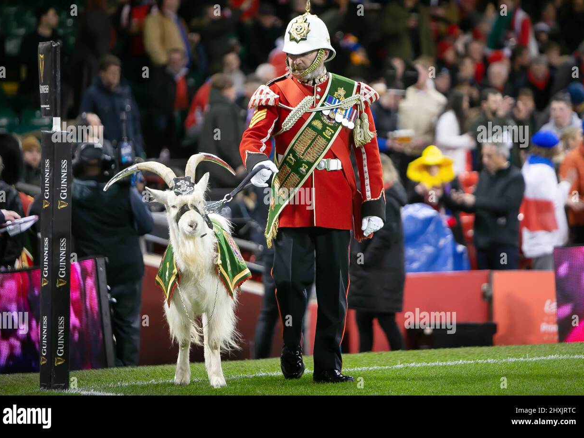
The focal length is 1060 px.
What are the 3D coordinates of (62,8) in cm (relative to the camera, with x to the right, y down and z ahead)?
(-312, -286, 1439)

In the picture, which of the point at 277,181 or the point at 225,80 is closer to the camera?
the point at 277,181

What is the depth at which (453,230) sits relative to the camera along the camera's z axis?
12.7 meters

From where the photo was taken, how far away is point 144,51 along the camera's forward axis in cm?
1521

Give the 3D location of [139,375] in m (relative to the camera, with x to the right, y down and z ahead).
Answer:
(-1.18, 1.21, 8.17)

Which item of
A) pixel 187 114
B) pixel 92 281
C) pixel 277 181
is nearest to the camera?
pixel 277 181

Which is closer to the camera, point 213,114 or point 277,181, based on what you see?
point 277,181

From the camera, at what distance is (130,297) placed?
992cm

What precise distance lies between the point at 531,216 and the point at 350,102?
5.44m

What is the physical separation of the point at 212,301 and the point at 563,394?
7.99 feet

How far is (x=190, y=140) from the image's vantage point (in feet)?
46.7

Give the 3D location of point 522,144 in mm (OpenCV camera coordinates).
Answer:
(3170, -1030, 14578)

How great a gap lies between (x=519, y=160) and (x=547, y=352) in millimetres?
5791

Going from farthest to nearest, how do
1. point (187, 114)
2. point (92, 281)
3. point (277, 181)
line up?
point (187, 114)
point (92, 281)
point (277, 181)

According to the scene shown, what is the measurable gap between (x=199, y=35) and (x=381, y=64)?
2.87 metres

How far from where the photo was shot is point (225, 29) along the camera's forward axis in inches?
629

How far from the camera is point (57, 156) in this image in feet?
22.5

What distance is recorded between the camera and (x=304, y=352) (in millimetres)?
11477

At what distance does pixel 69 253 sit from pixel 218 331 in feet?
4.01

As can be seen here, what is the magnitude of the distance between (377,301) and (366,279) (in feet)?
0.81

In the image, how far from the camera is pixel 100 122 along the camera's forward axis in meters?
12.4

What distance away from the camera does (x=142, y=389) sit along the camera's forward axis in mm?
7154

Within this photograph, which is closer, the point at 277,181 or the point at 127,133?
the point at 277,181
